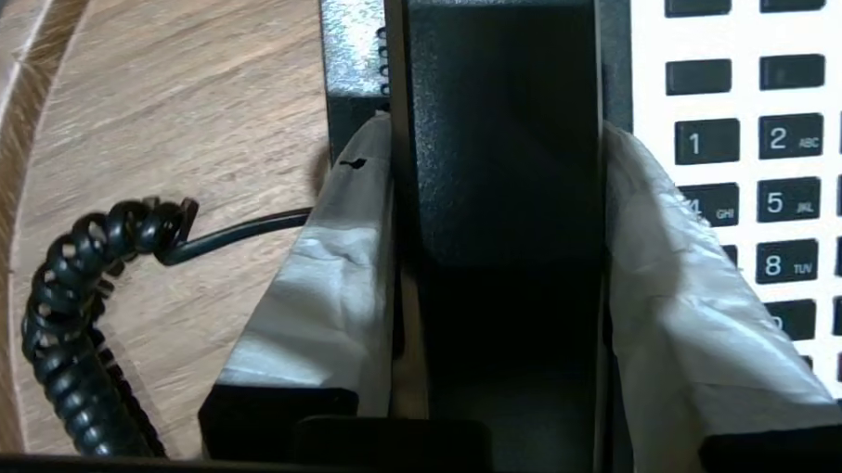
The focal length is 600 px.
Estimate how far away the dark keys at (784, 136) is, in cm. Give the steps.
Real span ~ 1.5 cm
Endpoints: (759, 138), (822, 134)
Span in the image = sqrt((822 - 759)**2 + (138 - 134)**2) = 63 px
Distance = focal length * real span / span in the image = 600 * 1.5 / 63 = 14.3 cm
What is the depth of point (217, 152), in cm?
17.4
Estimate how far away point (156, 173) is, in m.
0.173
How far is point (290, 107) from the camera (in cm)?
17.5
